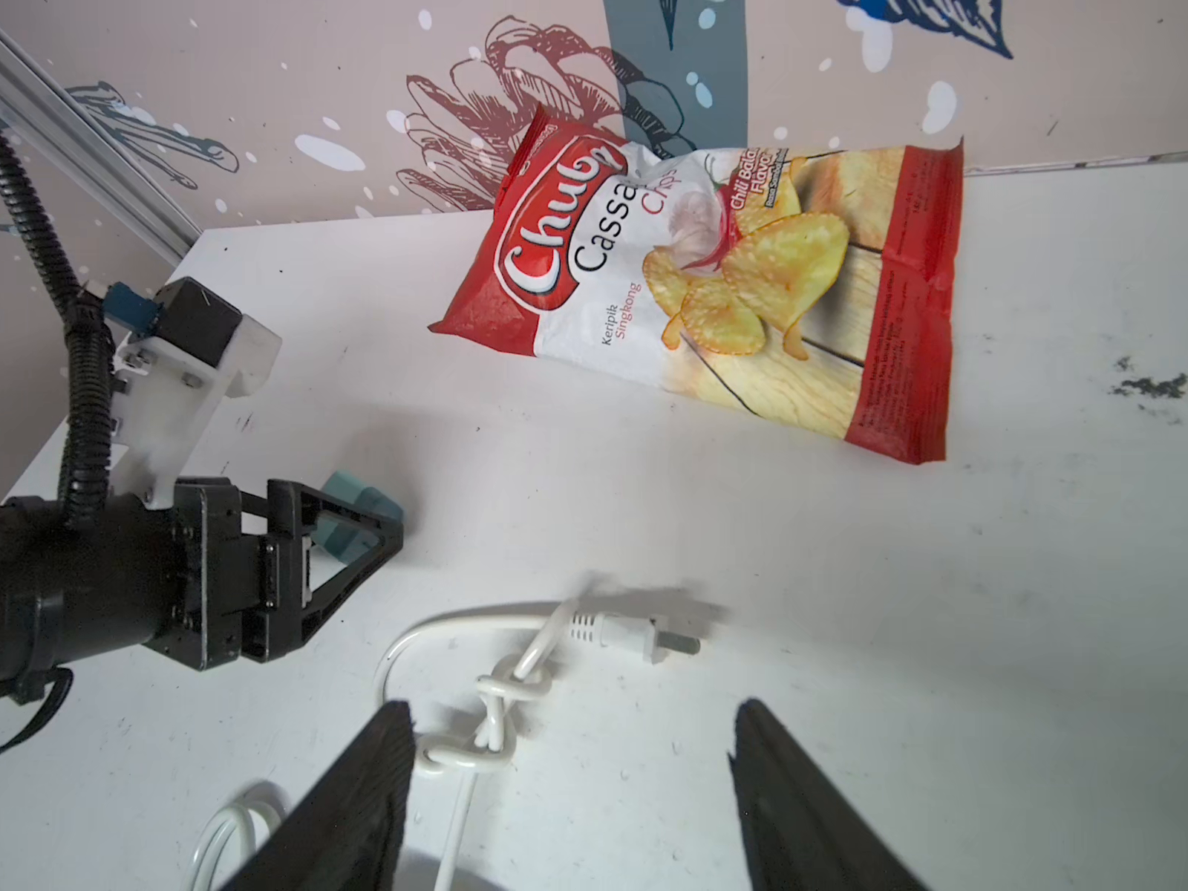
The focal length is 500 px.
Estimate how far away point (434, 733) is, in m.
0.242
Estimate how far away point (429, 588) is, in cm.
28.0
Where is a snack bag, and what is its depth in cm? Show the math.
Position in the image: (735, 276)
Opposite edges: (474, 262), (950, 306)
Apparent size = sqrt((950 - 474)^2 + (306 - 262)^2) = 478 px
Physical size: about 26.3 cm
Distance from the camera = focal length * physical size / apparent size = 500 * 26.3 / 478 = 27.5 cm
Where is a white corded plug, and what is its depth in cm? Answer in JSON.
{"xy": [641, 635], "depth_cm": 21.0}
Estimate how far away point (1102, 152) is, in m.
0.308
